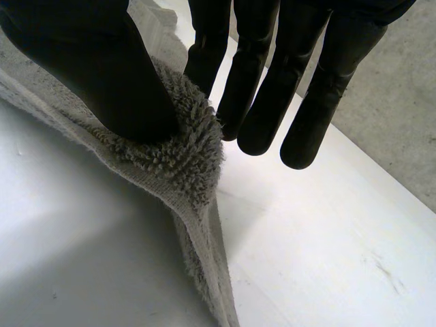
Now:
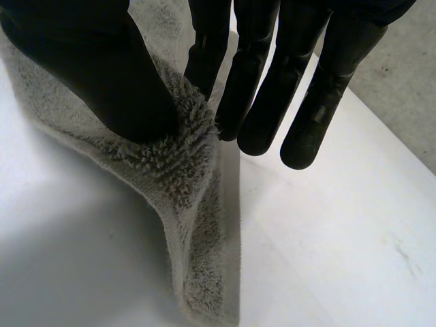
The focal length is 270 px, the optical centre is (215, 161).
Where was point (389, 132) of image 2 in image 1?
[356, 147]
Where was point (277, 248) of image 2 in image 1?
[254, 283]
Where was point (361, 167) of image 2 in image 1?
[333, 185]
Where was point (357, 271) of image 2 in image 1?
[341, 297]
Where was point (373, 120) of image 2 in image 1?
[340, 137]
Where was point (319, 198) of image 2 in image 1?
[295, 222]
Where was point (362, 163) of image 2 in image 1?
[333, 180]
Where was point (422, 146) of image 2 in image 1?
[388, 159]
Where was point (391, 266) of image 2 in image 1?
[375, 286]
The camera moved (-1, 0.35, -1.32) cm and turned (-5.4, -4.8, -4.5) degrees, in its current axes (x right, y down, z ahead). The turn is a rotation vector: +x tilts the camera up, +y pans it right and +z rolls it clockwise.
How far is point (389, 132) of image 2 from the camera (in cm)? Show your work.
In image 1: (356, 147)
Lens distortion: small
Corrected for the turn = (356, 147) rotated by (5.4, 4.8, 4.5) degrees = (389, 133)
Disparity in y = 133 - 132 = 1 px, too small to triangulate
Depth by eye: about 58.3 cm
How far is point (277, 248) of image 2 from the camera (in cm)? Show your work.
In image 1: (254, 283)
Lens distortion: small
Corrected for the turn = (254, 283) rotated by (5.4, 4.8, 4.5) degrees = (267, 258)
Disparity in x = 267 - 277 = -10 px
Pixels from centre = 267 - 215 = 52 px
Depth = (focal length * move right - pixels from centre * move ahead) / disparity = (270 * (-1) - 52 * (-1.32)) / (-10) = (-270 - (-68.64)) / (-10) = -201.36 / (-10) = 20.1 cm
